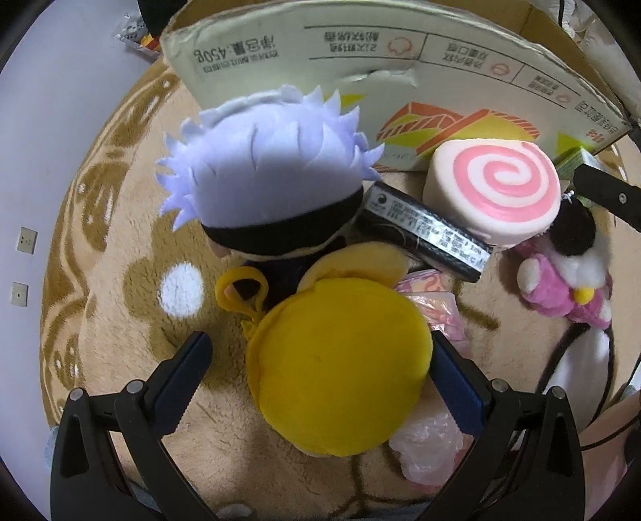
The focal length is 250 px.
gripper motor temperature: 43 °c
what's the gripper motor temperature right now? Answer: 43 °c
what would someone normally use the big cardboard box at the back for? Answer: it's for packing, storing or shipping goods.
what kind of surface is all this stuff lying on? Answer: a soft, fuzzy tan blanket or rug with brown patterns
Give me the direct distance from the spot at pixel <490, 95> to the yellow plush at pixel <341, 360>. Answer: 4.9 in
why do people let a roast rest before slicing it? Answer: resting helps the meat hold on to its juices so it stays moist when cut.
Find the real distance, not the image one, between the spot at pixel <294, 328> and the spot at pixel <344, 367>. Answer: 1.0 in
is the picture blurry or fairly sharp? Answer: fairly sharp
